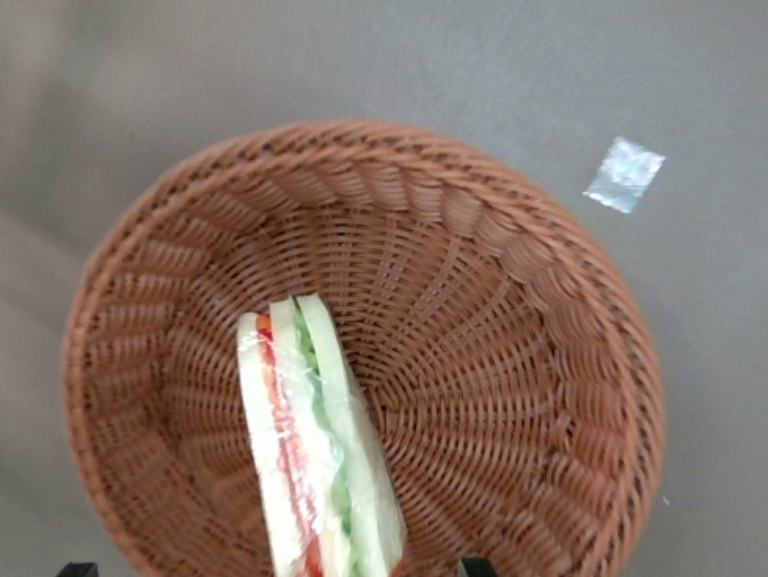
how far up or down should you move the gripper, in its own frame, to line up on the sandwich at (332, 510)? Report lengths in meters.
Move 0.030 m down.
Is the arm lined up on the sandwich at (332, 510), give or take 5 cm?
yes
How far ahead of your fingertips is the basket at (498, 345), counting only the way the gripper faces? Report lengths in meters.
That'd be 0.155 m.
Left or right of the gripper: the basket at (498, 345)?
That's right.
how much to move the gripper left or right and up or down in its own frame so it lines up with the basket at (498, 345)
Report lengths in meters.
Shift 0.104 m right and 0.027 m up.
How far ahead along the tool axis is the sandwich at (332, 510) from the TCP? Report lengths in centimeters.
Still 8.5 cm.
